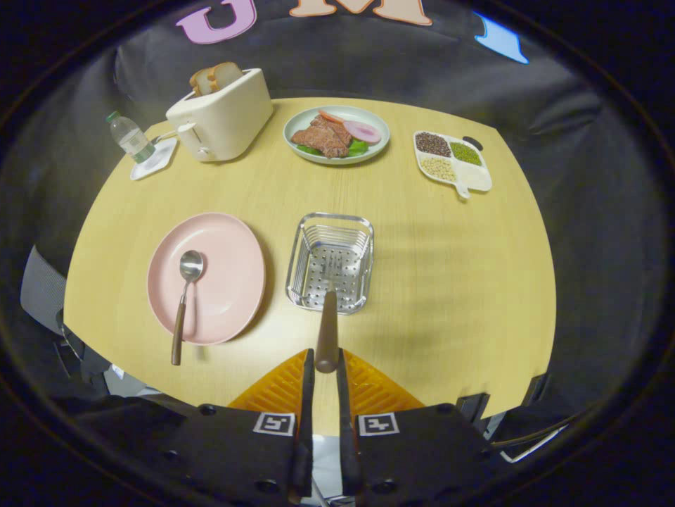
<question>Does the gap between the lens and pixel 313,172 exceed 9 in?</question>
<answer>yes</answer>
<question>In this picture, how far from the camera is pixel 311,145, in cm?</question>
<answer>Roughly 35.5 cm.</answer>
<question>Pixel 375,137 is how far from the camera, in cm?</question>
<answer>It's about 38.8 cm away.</answer>
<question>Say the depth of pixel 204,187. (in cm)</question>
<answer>36.8 cm, roughly.</answer>
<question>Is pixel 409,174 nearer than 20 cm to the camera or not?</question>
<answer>no</answer>
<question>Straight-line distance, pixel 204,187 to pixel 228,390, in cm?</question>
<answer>Estimated: 39.9 cm.</answer>
